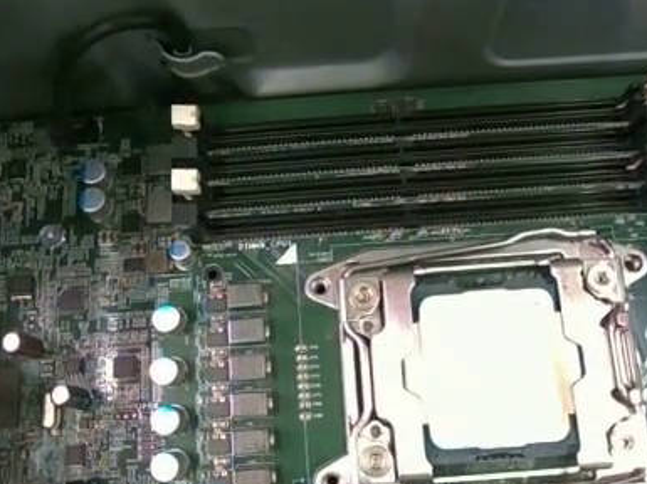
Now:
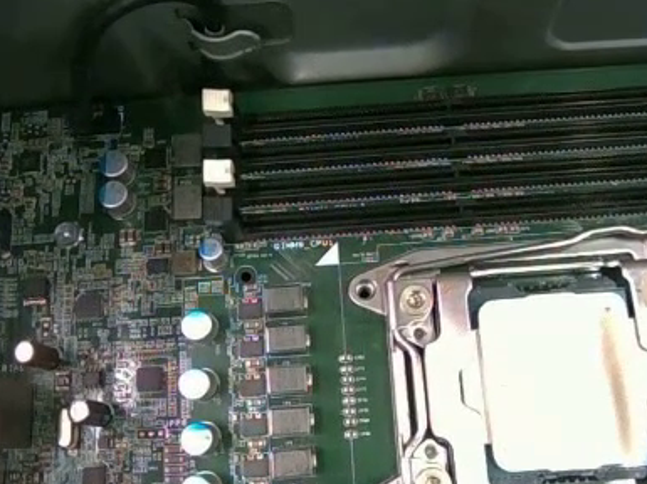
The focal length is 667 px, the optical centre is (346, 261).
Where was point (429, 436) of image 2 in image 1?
[374, 417]
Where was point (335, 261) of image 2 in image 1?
[293, 260]
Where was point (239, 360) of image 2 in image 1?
[205, 350]
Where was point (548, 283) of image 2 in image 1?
[486, 280]
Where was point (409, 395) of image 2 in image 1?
[356, 381]
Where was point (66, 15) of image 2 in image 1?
[47, 40]
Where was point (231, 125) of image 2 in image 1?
[197, 137]
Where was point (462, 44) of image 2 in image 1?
[410, 62]
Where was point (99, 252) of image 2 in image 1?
[80, 252]
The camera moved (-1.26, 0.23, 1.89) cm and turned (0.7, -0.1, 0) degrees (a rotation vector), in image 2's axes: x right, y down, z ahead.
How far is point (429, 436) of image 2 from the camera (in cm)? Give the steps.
In image 1: (374, 417)
Lens distortion: small
With the camera's turn undone = (374, 417) rotated by (-0.7, 0.1, 0) degrees = (375, 426)
Disparity in x = 375 − 429 = -54 px
Pixels from centre = 375 − 346 = 29 px
Depth = (focal length × move right − pixels from centre × move ahead) ÷ disparity = (667 × (-1.26) − 29 × 1.89) ÷ (-54) = (-840.42 − 54.81) ÷ (-54) = -895.23 ÷ (-54) = 16.6 cm
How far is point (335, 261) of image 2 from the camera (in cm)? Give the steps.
In image 1: (293, 260)
Lens distortion: small
With the camera's turn undone = (293, 260) rotated by (-0.7, 0.1, 0) degrees = (294, 268)
Disparity in x = 294 − 335 = -41 px
Pixels from centre = 294 − 346 = -52 px
Depth = (focal length × move right − pixels from centre × move ahead) ÷ disparity = (667 × (-1.26) − (-52) × 1.89) ÷ (-41) = (-840.42 − (-98.28)) ÷ (-41) = -742.14 ÷ (-41) = 18.1 cm
